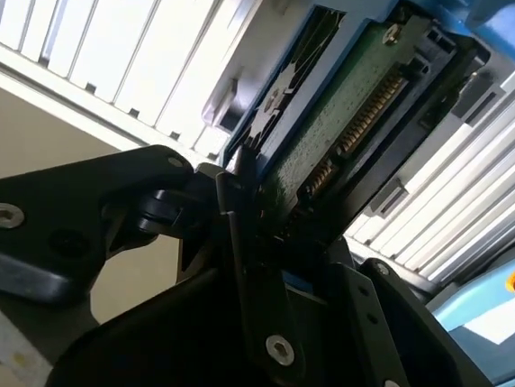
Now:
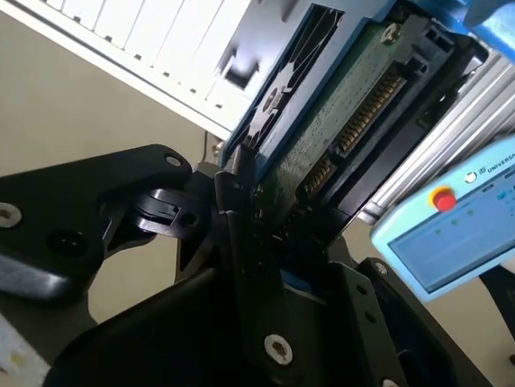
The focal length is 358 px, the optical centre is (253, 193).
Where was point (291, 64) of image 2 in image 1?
moved
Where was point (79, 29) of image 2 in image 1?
out of view
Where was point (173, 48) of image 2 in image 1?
[140, 76]
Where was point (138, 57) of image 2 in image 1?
[89, 88]
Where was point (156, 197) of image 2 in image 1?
moved
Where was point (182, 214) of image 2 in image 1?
moved
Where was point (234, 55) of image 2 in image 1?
[234, 89]
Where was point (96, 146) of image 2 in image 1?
hidden
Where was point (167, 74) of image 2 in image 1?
[132, 112]
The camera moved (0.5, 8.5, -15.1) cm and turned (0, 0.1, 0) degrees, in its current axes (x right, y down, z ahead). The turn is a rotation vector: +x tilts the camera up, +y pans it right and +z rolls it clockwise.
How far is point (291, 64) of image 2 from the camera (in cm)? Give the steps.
Match in image 1: it moved, so can't triangulate
Depth ~ 16.2 cm
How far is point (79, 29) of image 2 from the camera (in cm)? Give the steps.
Match in image 1: out of view, so can't triangulate
Depth ~ 44.6 cm
